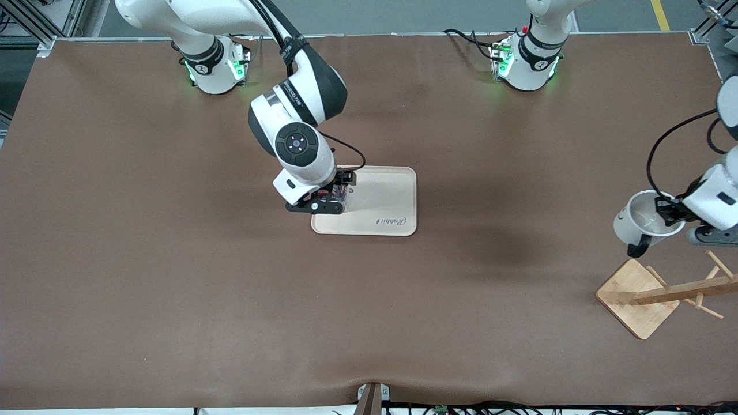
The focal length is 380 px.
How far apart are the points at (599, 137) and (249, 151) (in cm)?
110.7
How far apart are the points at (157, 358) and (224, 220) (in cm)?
40.0
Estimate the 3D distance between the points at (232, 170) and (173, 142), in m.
0.226
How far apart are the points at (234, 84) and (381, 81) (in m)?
0.496
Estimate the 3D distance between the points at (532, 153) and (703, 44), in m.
0.789
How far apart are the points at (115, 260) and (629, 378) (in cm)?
142.1
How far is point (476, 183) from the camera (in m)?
1.151
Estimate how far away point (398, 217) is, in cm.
111.6
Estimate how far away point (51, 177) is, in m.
1.184
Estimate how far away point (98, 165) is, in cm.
119.6
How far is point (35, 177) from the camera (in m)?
1.187
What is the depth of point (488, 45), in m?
1.288
